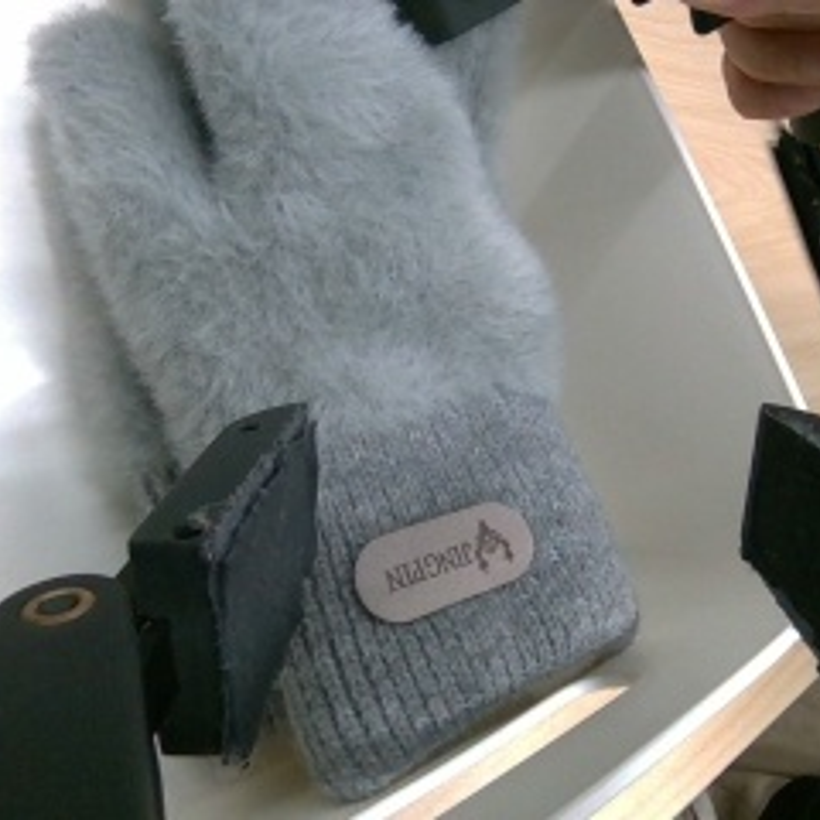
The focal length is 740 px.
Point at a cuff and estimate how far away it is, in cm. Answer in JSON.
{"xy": [462, 565], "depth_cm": 15.2}
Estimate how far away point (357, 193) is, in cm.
16.3
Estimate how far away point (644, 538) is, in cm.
20.6
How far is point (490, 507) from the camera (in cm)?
15.7
